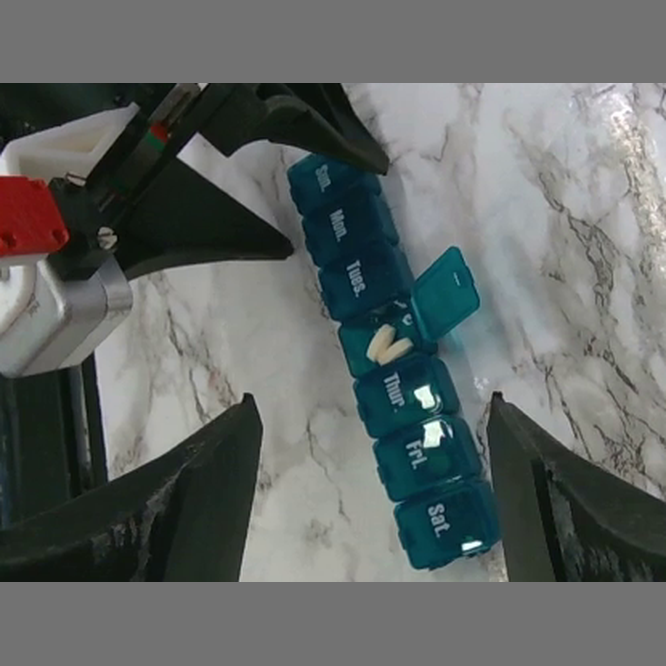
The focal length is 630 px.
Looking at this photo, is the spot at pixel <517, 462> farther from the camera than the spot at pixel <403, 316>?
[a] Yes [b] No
[b]
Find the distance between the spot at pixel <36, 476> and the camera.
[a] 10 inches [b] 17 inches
[b]
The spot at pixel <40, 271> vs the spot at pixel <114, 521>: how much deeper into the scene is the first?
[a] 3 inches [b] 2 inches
[a]
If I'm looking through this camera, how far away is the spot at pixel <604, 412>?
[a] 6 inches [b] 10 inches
[b]
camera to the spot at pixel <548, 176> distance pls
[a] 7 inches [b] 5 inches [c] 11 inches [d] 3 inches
[c]
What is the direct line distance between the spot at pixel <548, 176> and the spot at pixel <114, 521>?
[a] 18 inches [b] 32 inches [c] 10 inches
[c]
